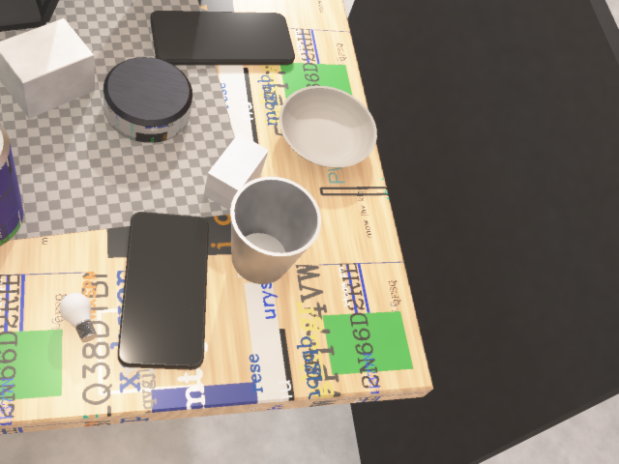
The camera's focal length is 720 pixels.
Of the two, the phone at (164, 292) and the bowl at (328, 127), which is closest to the camera? Reply in plain English.
It looks like the phone is nearer.
Estimate the distance from the camera to the cup at (271, 227). Reply in plain English.
It's about 67.8 cm away.
Which one is deeper in the image, the can at (147, 100) or point (267, 45)? Reply in plain English.
Probably point (267, 45).
How far away from the viewer does point (377, 111) sit? Reply in plain English.
Point (377, 111) sits about 133.3 cm away.
What depth would a depth sensor at the camera report for point (606, 207)? Reply in plain English.
About 73.1 cm.
Give me the range from the camera to point (185, 52). Reply in plain English.
Close to 76.6 cm.
Depth estimate for point (617, 259), please. Reply in plain English.
That's 71.7 cm.
